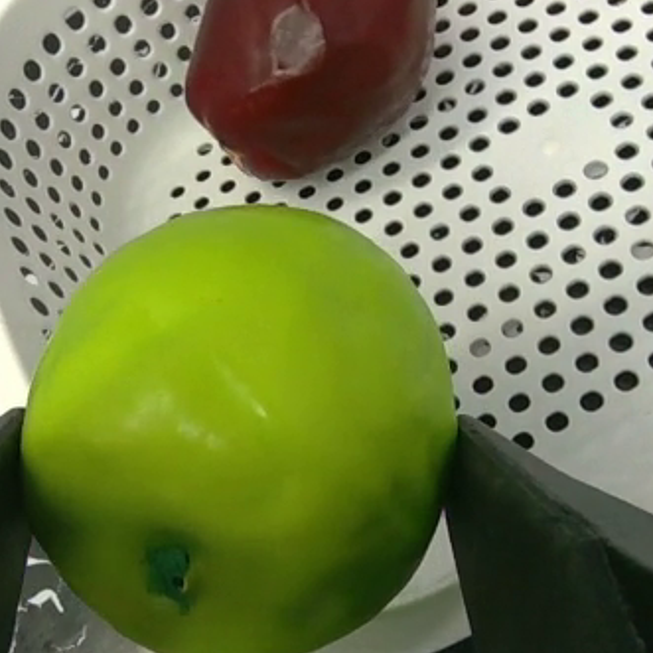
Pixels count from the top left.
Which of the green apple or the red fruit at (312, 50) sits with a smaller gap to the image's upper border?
the red fruit
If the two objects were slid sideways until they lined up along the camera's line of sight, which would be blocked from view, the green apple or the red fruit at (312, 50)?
the red fruit
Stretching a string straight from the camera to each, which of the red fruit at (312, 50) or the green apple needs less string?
the green apple
